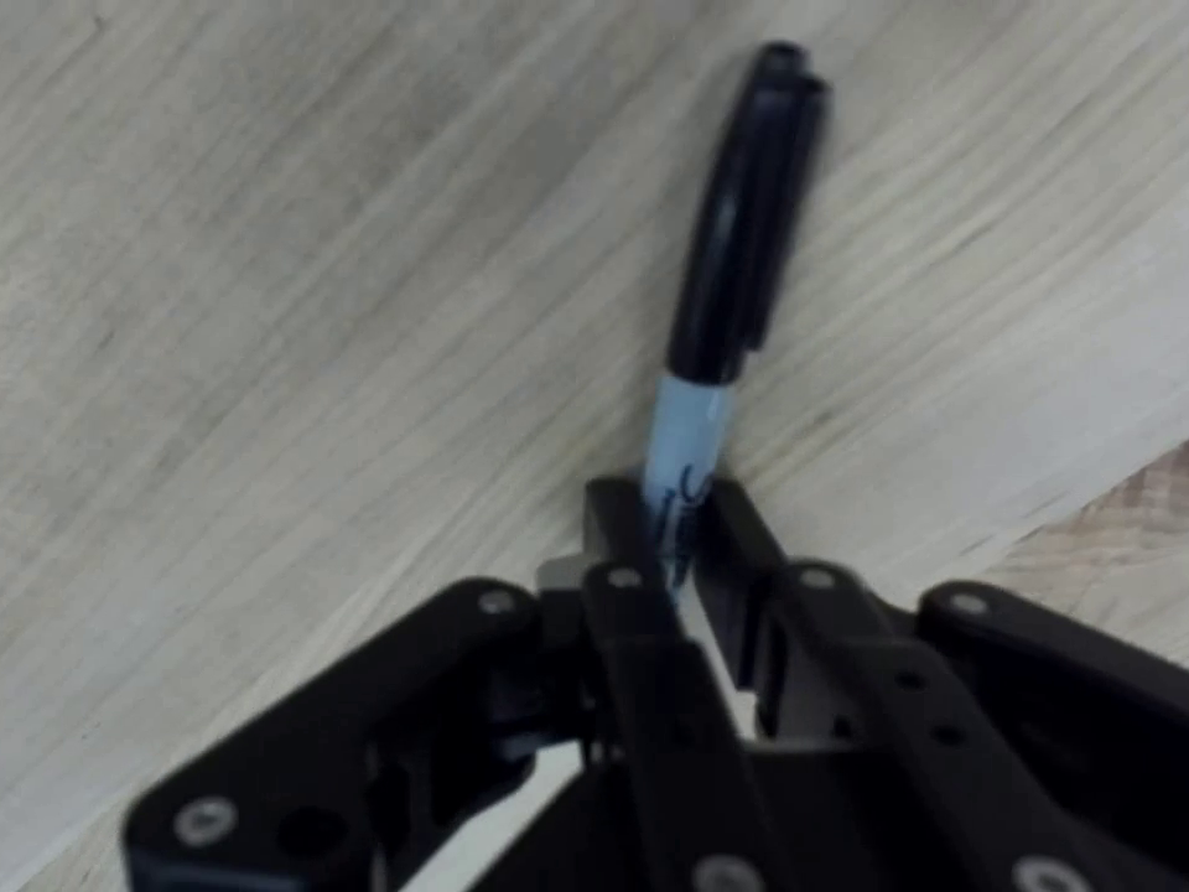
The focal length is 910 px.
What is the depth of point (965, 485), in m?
0.167
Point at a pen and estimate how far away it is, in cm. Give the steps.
Position in the image: (763, 156)
Edge pixels: (679, 304), (766, 327)
Apparent size = √((766 − 679)² + (327 − 304)²) = 90 px
True size ≈ 1.4 cm
Distance = focal length × true size / apparent size = 910 × 1.4 / 90 = 14.2 cm
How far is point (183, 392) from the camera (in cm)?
16.1
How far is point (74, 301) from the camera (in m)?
0.153
